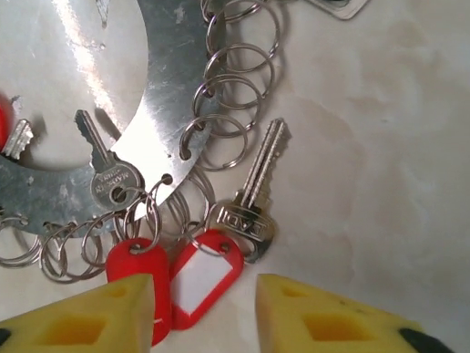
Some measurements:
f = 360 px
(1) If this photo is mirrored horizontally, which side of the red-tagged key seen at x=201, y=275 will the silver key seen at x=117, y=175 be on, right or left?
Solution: right
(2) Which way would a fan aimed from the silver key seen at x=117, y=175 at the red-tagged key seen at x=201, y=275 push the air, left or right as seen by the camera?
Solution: right
